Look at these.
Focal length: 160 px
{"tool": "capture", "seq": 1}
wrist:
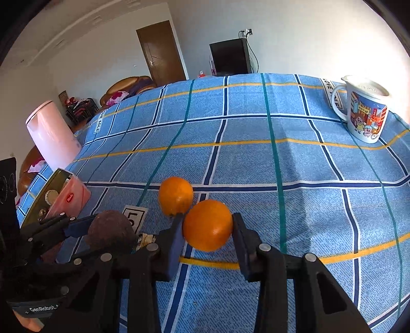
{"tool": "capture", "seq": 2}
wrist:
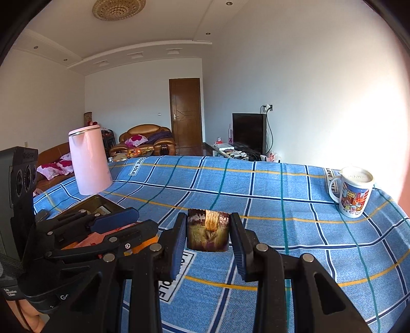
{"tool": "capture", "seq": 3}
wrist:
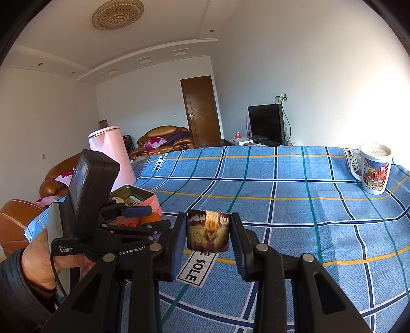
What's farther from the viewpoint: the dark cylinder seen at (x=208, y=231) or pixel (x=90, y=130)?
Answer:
Pixel (x=90, y=130)
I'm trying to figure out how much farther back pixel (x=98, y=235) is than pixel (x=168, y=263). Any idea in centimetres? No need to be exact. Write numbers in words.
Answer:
Six centimetres
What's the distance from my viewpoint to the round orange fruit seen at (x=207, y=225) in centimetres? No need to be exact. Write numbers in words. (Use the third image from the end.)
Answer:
Ten centimetres
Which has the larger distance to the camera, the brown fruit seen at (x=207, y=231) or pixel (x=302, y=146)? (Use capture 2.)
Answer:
Pixel (x=302, y=146)
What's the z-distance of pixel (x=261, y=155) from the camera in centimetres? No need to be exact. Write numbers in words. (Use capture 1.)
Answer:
Nineteen centimetres
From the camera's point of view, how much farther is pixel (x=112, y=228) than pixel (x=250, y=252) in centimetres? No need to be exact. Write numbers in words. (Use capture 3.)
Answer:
Eight centimetres
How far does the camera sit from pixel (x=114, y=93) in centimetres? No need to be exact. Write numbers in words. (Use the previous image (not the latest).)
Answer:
Three hundred thirty-five centimetres
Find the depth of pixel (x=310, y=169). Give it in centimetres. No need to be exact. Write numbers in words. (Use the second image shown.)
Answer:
Thirty-seven centimetres
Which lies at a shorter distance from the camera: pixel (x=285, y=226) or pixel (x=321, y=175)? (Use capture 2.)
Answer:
Pixel (x=285, y=226)
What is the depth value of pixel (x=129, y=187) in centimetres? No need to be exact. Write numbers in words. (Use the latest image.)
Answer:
Thirty-six centimetres
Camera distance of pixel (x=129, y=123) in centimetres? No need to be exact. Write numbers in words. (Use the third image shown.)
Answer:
Three hundred eighty-nine centimetres
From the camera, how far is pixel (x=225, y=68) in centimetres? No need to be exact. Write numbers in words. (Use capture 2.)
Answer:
Two hundred forty-two centimetres
